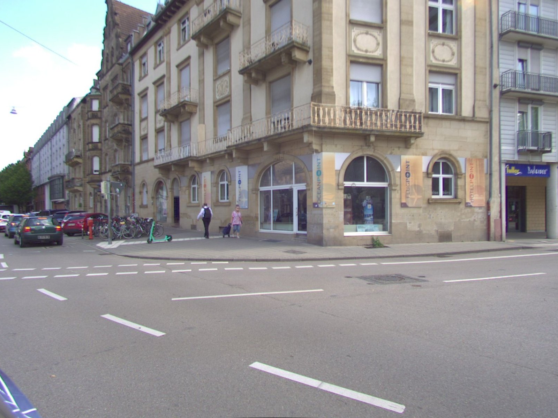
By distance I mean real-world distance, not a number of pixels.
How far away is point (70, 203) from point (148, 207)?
3297 centimetres

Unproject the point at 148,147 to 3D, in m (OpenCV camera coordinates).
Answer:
(-11.02, -5.08, 29.20)

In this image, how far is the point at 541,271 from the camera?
967 centimetres

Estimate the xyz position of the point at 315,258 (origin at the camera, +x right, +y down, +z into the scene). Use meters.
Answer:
(1.29, 1.73, 12.46)

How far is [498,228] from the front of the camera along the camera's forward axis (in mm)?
16619

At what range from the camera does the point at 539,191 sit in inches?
899

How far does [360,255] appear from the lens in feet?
43.9

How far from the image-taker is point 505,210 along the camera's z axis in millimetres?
17044

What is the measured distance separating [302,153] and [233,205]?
19.1ft

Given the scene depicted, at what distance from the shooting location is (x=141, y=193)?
3036cm

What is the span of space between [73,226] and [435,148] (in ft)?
71.4

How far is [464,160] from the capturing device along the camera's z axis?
16149 millimetres

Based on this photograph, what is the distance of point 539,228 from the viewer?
22.8 meters

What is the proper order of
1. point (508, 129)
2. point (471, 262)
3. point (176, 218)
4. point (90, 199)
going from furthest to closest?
point (90, 199), point (176, 218), point (508, 129), point (471, 262)

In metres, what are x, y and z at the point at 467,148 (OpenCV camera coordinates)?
(8.70, -2.74, 16.14)

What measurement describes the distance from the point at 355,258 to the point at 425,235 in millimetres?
4612

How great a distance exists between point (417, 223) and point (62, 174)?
62.9m

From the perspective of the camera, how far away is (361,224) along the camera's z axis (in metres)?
18.0

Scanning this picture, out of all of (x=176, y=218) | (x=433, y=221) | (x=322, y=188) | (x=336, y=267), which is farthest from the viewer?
(x=176, y=218)

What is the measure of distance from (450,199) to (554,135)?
735 centimetres

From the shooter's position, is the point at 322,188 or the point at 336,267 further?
the point at 322,188

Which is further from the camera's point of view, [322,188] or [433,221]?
[433,221]

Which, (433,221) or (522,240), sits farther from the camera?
(522,240)
